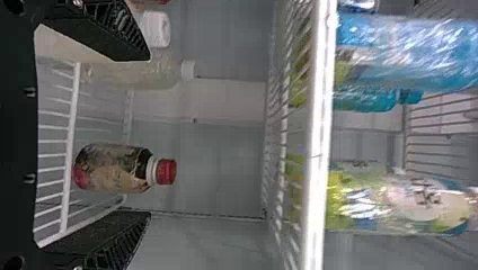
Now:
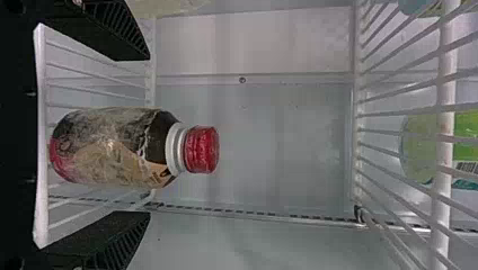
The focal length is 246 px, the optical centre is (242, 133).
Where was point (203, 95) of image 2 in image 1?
[166, 129]
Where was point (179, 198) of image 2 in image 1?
[143, 203]
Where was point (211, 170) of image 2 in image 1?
[171, 182]
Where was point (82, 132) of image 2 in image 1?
[95, 159]
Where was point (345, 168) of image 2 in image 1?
[259, 183]
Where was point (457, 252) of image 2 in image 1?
hidden
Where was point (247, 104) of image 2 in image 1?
[197, 138]
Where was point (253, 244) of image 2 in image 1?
[194, 230]
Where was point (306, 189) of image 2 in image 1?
[233, 197]
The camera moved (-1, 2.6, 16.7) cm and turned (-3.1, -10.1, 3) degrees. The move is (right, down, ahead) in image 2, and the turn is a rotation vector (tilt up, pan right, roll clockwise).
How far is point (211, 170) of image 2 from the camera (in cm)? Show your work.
Same point in image 1: (171, 182)
Lens distortion: small
Without the rotation = (171, 182) rotated by (3.1, 10.1, -3) degrees = (219, 169)
Parallax in x = 219 - 211 = 8 px, too small to triangulate
Depth by eye ~ 19.0 cm
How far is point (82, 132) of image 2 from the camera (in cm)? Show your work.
Same point in image 1: (95, 159)
Lens distortion: small
Without the rotation = (95, 159) rotated by (3.1, 10.1, -3) degrees = (150, 150)
Parallax in x = 150 - 82 = 68 px
Pixels from centre = 150 - 242 = -92 px
Depth = (focal length * move right - pixels from centre * move ahead) / parallax = (246 * (-1) - (-92) * 16.7) / 68 = (-246 - (-1536.4)) / 68 = 1290.4 / 68 = 19.0 cm
